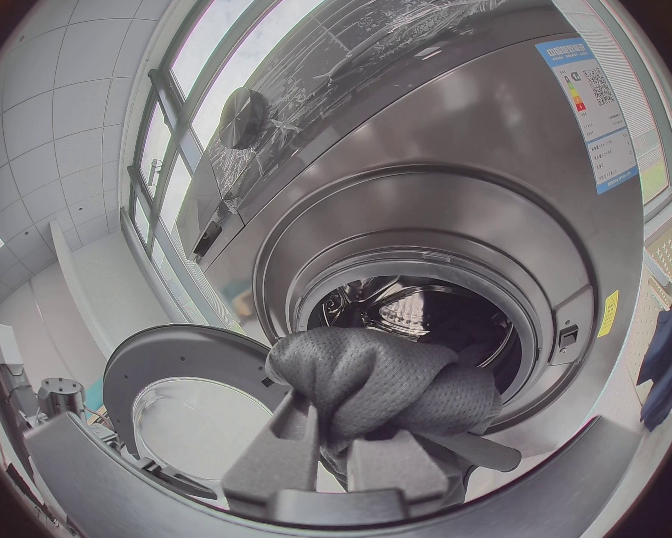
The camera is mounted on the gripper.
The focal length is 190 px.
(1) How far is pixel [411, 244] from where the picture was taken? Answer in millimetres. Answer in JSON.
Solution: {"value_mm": 152}
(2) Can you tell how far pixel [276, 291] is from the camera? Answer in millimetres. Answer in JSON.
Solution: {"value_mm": 260}
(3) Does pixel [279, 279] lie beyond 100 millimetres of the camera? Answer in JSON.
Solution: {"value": true}
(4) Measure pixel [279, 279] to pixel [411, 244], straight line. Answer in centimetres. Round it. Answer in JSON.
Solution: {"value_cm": 17}
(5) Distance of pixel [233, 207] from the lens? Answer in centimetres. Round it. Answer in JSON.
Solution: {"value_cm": 20}
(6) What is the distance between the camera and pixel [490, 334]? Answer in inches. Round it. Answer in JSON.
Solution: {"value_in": 12}
